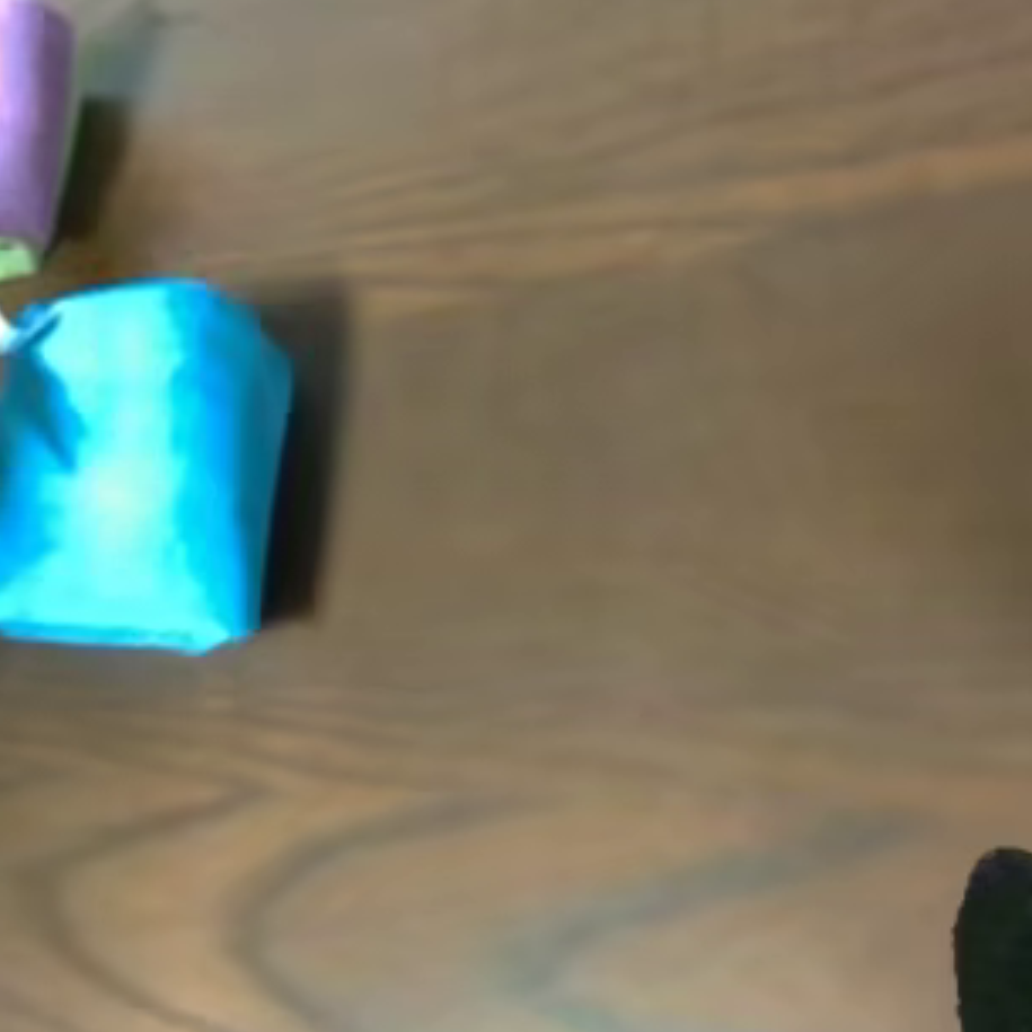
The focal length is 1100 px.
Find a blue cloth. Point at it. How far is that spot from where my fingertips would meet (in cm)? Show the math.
Where the fingertips would meet: at (411, 933), depth: about 9.5 cm
Blue cloth: at (109, 549), depth: about 36.3 cm
Ahead = object depth - fingertip depth = 36.3 - 9.5 = 26.8 cm
Right of the fingertips: about -10.0 cm
Down from the fingertips: about -2.8 cm
Total distance = sqrt(ahead^2 + right^2 + down^2) = sqrt(26.8^2 + (-10.0)^2 + (-2.8)^2) = 28.7 cm
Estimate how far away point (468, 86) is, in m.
0.44
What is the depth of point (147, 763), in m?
0.39
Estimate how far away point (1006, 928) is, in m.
0.09
